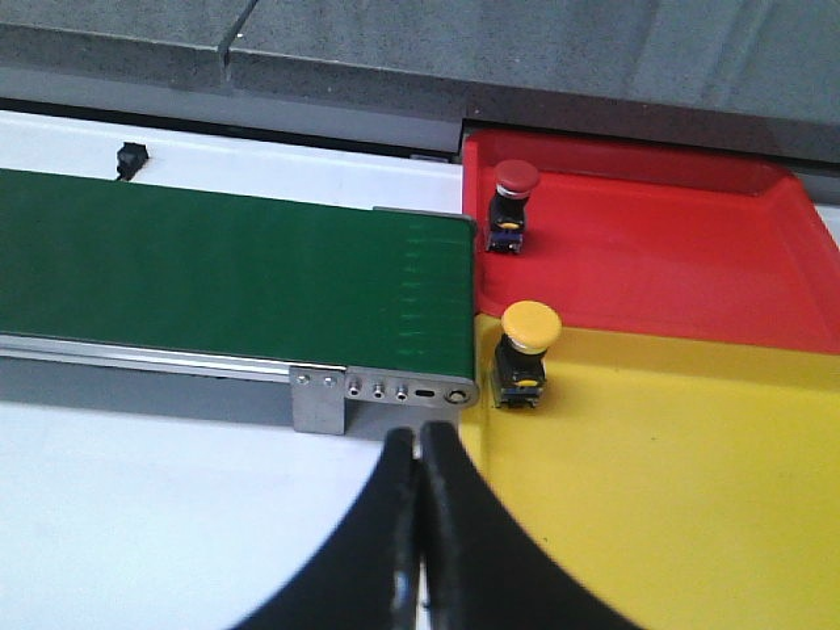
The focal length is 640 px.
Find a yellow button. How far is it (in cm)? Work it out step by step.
Location: (532, 324)
Edge pixels: (511, 304), (550, 343)
Size in pixels = √((550 - 511)² + (343 - 304)²) = 55 px
Real size ≈ 3.6 cm
Distance from the camera = focal length × real size / size in pixels = 640 × 3.6 / 55 = 41.9 cm
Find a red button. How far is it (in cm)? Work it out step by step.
Location: (517, 176)
Edge pixels: (496, 177), (538, 177)
Size in pixels = 538 - 496 = 42 px
Real size ≈ 3.4 cm
Distance from the camera = focal length × real size / size in pixels = 640 × 3.4 / 42 = 51.8 cm
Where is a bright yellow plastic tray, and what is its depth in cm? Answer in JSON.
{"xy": [672, 466], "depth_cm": 43.1}
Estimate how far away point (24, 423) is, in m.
0.417
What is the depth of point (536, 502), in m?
0.406
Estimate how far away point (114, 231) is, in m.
0.441
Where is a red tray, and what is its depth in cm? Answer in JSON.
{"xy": [666, 242], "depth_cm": 59.3}
